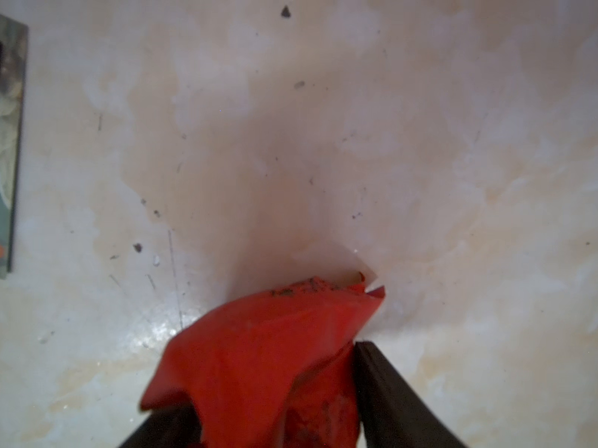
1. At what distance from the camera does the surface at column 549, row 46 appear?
9.8 cm
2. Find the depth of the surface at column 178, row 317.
9.9 cm
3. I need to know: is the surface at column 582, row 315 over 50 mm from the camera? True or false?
true
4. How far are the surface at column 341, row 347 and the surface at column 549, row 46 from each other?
12.7 cm
